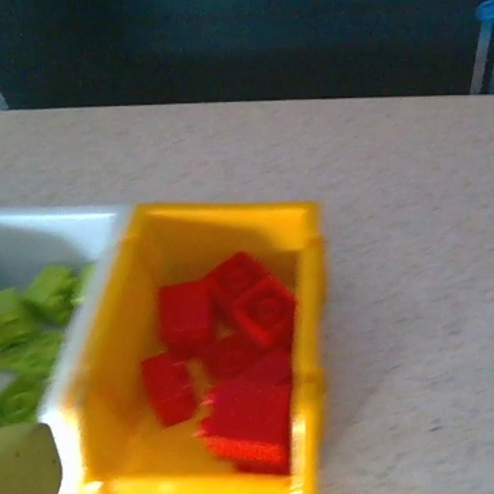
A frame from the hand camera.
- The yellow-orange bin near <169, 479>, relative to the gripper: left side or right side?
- Left.
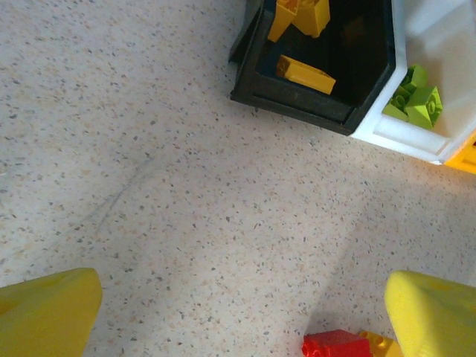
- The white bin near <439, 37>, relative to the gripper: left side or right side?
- Right.
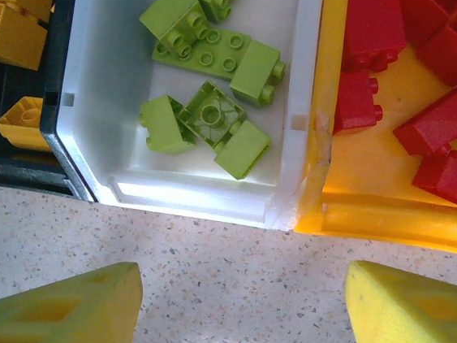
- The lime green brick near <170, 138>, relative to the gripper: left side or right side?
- Left.
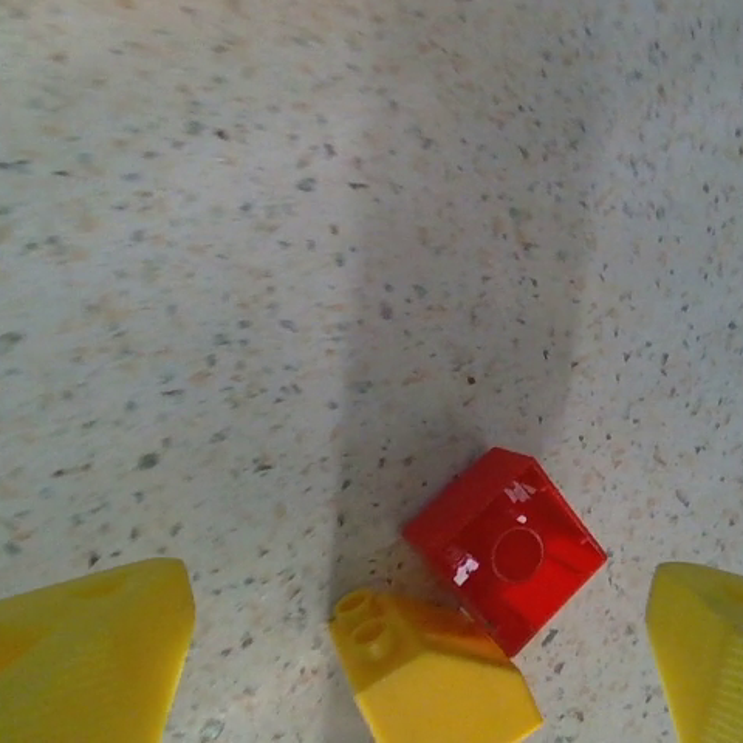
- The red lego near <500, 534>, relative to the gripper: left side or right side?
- Right.
